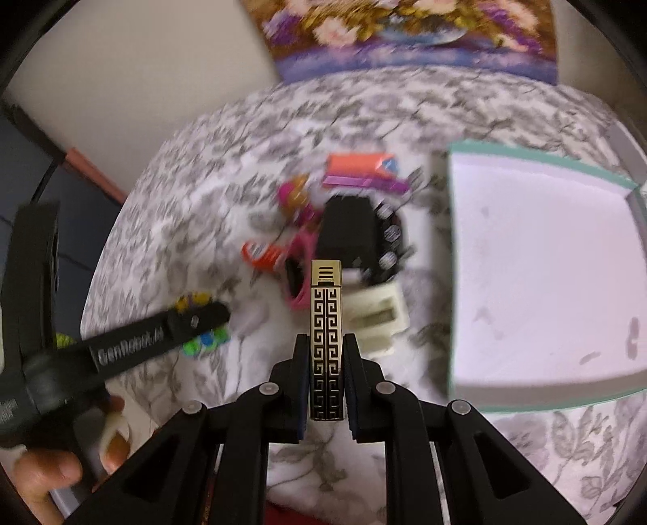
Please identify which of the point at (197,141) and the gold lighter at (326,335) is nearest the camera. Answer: gold lighter at (326,335)
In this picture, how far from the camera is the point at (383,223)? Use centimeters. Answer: 18.1
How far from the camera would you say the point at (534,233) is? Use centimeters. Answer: 15.9
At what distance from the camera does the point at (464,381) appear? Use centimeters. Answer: 14.8
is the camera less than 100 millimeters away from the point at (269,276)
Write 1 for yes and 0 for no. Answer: 0
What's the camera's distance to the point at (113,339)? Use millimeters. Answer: 65
